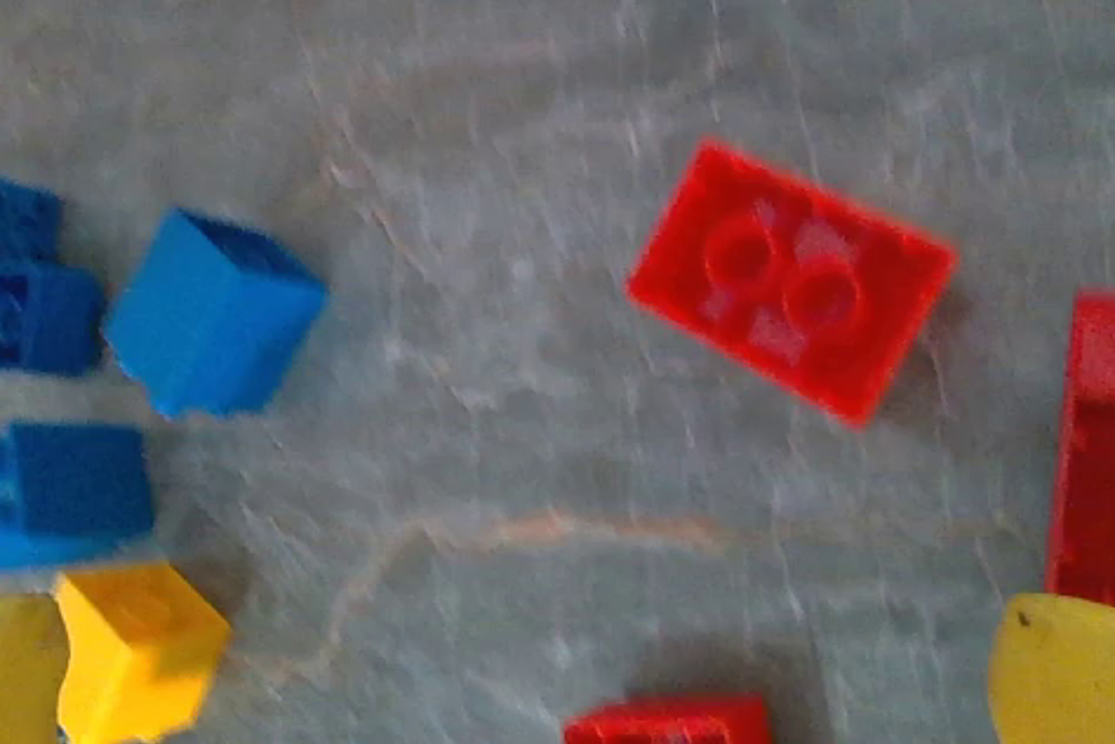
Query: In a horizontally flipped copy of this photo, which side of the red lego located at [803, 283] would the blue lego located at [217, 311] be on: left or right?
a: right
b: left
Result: a: right
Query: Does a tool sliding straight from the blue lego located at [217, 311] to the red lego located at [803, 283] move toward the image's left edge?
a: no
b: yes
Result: a: no
